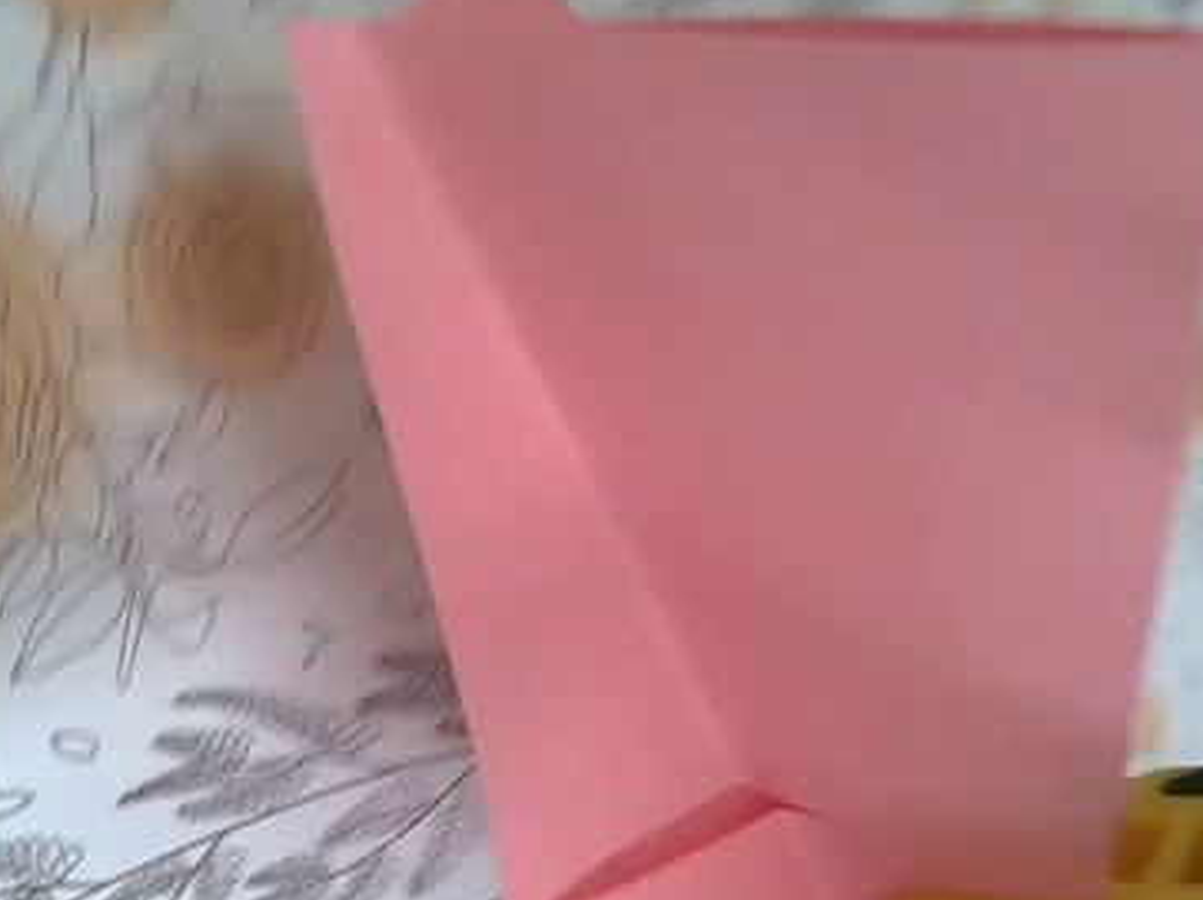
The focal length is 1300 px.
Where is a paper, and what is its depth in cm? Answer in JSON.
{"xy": [779, 333], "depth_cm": 12.6}
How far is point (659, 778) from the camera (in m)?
0.155
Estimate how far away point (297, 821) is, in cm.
16.9
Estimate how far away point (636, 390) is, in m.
0.138
